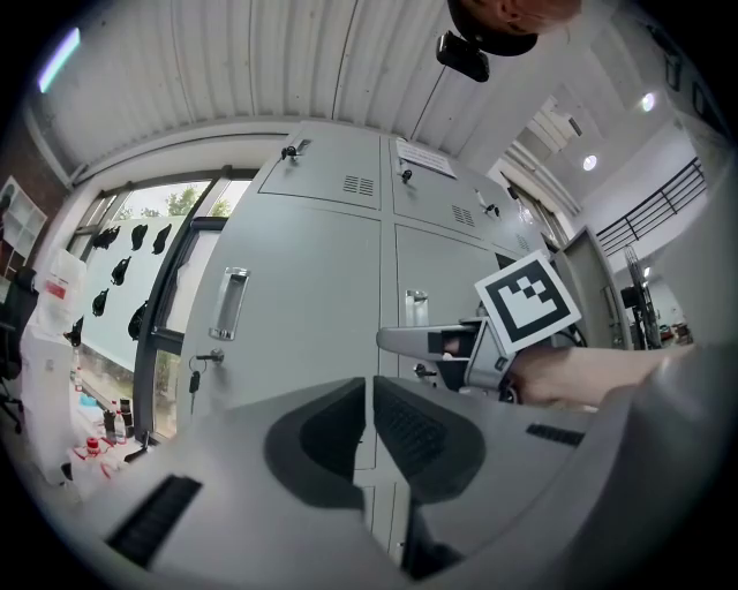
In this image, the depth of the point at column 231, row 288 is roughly 21.9 cm.
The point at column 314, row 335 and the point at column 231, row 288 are 14.6 cm apart.
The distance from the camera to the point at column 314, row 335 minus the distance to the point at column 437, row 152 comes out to -106.6 cm.
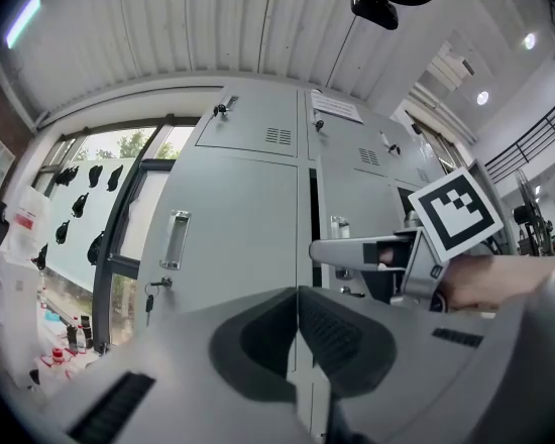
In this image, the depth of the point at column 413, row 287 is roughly 8.2 cm.
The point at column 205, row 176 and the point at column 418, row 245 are 35.4 cm apart.
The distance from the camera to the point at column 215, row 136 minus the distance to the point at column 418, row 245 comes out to 25.0 cm.
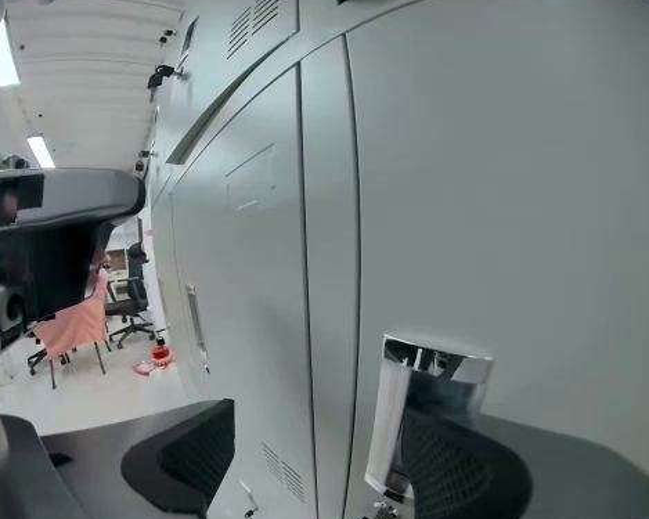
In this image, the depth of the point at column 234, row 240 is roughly 15.6 cm.
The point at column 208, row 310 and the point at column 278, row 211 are 16.3 cm apart.
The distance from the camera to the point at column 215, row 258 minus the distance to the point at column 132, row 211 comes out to 8.3 cm.
